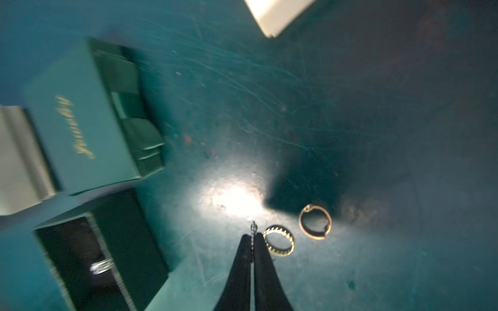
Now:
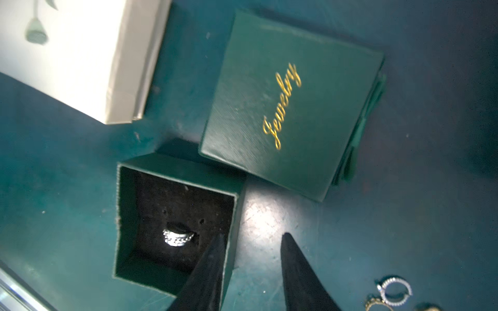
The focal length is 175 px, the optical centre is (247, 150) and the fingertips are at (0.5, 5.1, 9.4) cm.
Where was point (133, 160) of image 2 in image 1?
[45, 222]
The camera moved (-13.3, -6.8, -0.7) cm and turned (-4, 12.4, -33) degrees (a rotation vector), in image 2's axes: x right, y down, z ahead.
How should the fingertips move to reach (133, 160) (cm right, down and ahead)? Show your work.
In image 1: (45, 222)
Lens distortion: small
Corrected for the turn = (45, 222) rotated by (4, -12.4, 33) degrees = (-81, 54)
Shift in x = -81 - 133 = -214 px
Pixels from centre = -81 - 247 = -328 px
Depth = (focal length * move right - pixels from centre * move ahead) / shift = (175 * (-13.3) - (-328) * (-0.7)) / (-214) = (-2327.5 - 229.6) / (-214) = -2557.1 / (-214) = 11.9 cm
Right of the camera = (x - centre x) * depth / focal length = (133 - 247) * 11.9 / 175 = -7.8 cm
Down from the camera = (y - centre y) * depth / focal length = (160 - 150) * 11.9 / 175 = 0.7 cm
Offset = (right, down, depth) - fingertips = (-7.8, 0.7, 11.9) - (0.5, 5.1, 9.4) = (-8.3, -4.4, 2.5) cm
Is that point where the fingertips would close? no
